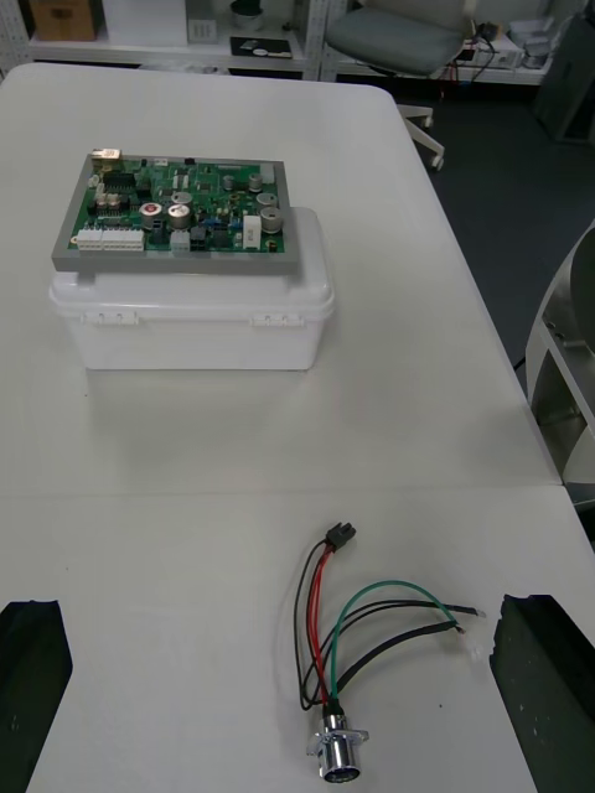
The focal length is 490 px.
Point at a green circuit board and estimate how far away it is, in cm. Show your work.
Pixel: (123, 188)
Endpoints: (82, 202), (262, 207)
Size in the image = sqrt((262 - 82)^2 + (207 - 202)^2) = 180 px
True size: about 16.0 cm
Distance = focal length * true size / size in the image = 490 * 16.0 / 180 = 43.6 cm
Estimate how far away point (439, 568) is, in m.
0.403
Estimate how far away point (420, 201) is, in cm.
75.8
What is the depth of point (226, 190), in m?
0.448
